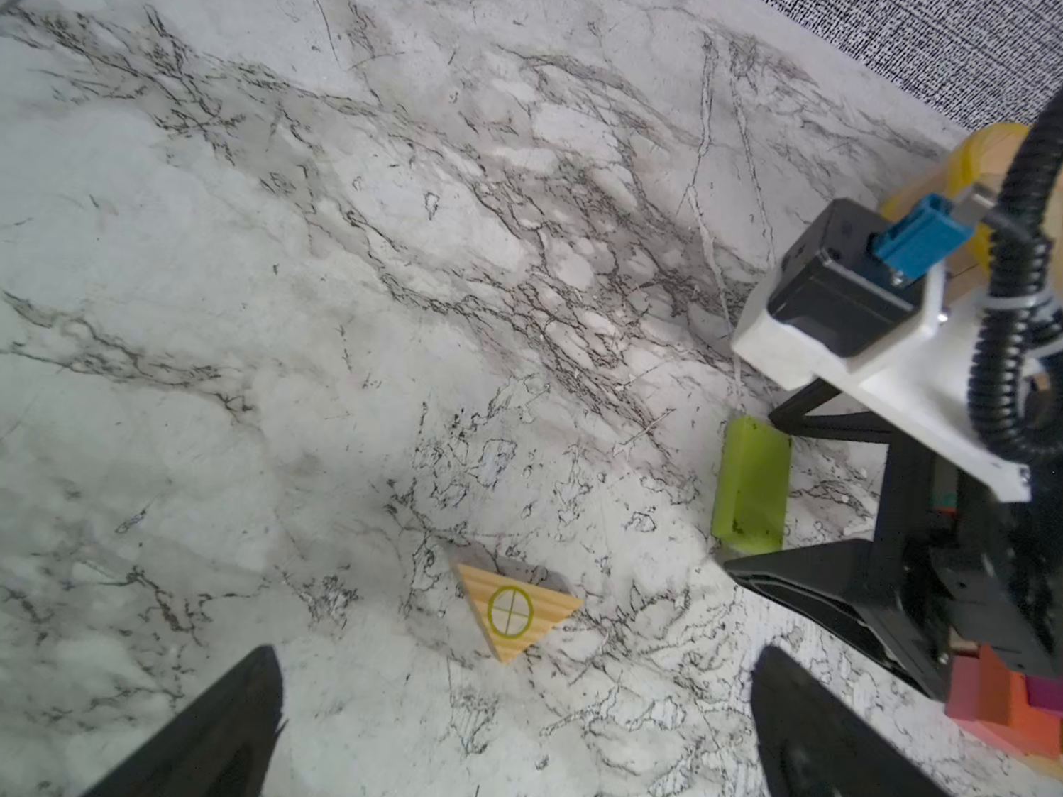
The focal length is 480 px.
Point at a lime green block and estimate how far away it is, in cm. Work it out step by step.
Location: (746, 516)
Edge pixels: (718, 480), (788, 491)
Span in the image = √((788 − 718)² + (491 − 480)²) = 71 px
True span ≈ 3.5 cm
Depth = focal length × true span / span in the image = 480 × 3.5 / 71 = 23.7 cm
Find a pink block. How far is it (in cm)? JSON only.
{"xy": [1054, 693], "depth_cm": 21.4}
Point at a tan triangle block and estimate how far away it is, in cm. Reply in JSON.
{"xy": [519, 610], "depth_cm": 18.8}
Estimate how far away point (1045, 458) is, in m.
0.134
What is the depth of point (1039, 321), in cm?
12.4
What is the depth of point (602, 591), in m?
0.213
